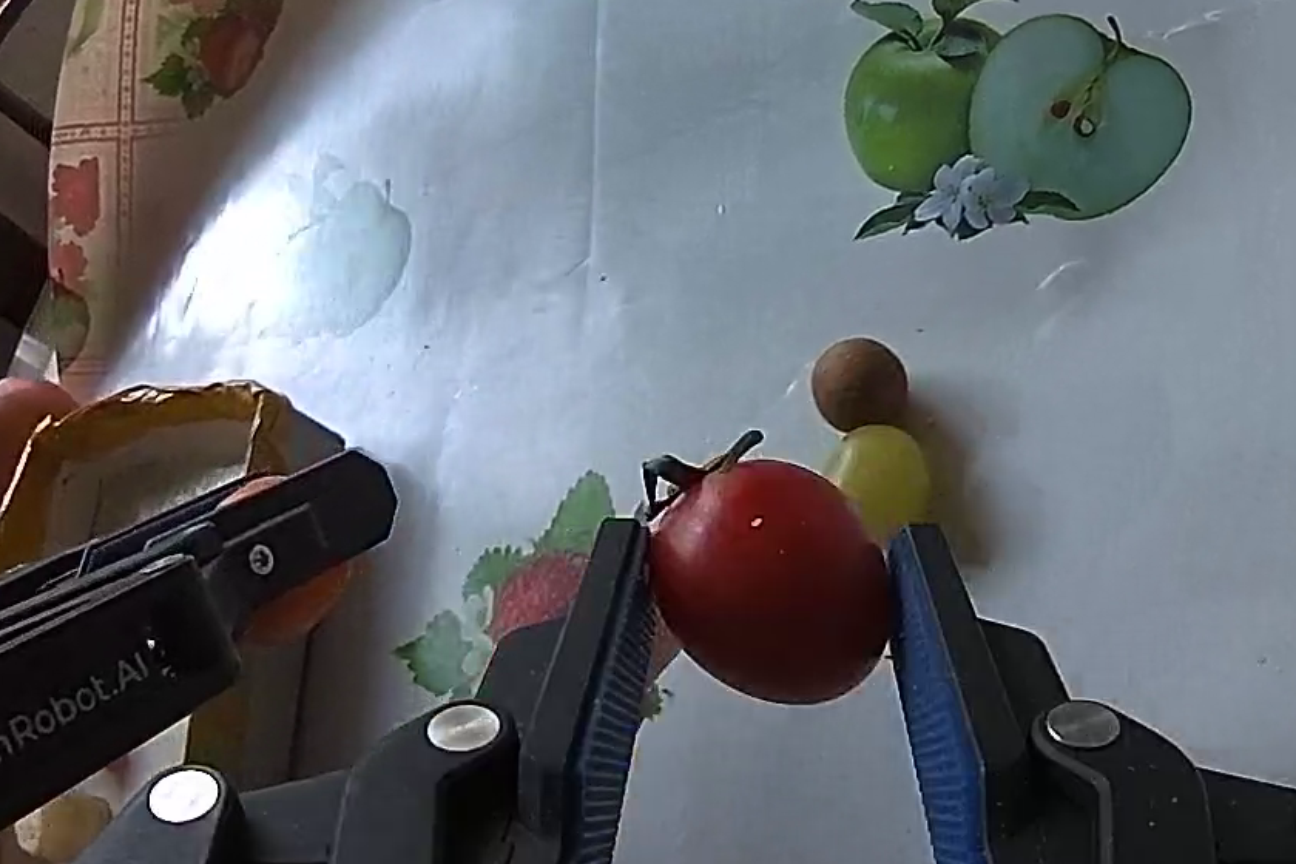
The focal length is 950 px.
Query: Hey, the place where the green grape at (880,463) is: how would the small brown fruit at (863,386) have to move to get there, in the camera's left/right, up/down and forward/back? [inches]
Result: right: 0.1 inches, down: 0.6 inches, back: 0.5 inches
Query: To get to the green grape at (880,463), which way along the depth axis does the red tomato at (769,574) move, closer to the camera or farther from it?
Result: farther
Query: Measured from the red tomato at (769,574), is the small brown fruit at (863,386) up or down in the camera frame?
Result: up
